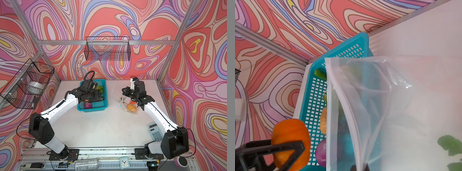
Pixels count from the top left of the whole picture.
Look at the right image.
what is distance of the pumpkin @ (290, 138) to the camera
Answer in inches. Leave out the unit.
10.2
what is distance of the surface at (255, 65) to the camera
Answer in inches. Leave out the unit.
29.6
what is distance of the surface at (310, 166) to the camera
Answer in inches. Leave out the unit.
17.4
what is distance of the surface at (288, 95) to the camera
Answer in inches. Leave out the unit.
32.7
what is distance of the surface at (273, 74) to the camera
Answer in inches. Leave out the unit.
31.5
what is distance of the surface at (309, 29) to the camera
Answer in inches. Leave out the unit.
25.7
